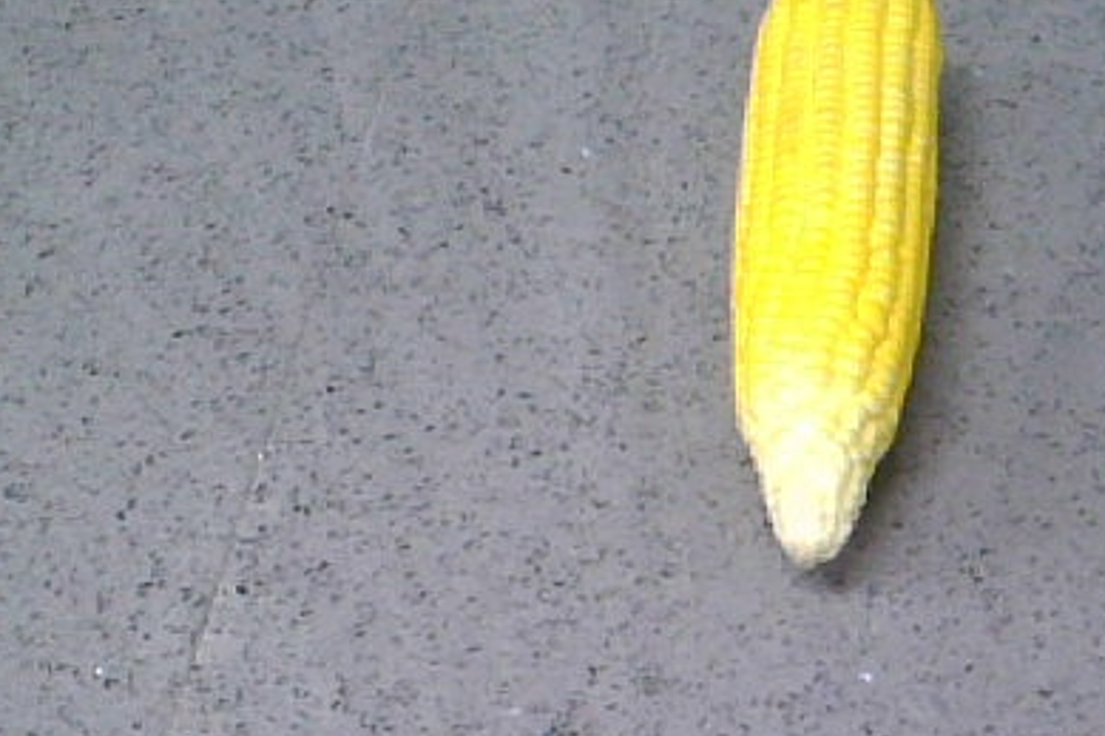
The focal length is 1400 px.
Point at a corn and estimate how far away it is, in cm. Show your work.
Pixel: (839, 149)
Endpoints: (736, 250), (928, 264)
Size in pixels = √((928 - 736)² + (264 - 250)²) = 193 px
Physical size ≈ 4.5 cm
Distance from the camera = focal length × physical size / size in pixels = 1400 × 4.5 / 193 = 32.6 cm
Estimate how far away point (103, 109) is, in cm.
41.2
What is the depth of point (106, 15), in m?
0.437
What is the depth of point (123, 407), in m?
0.349
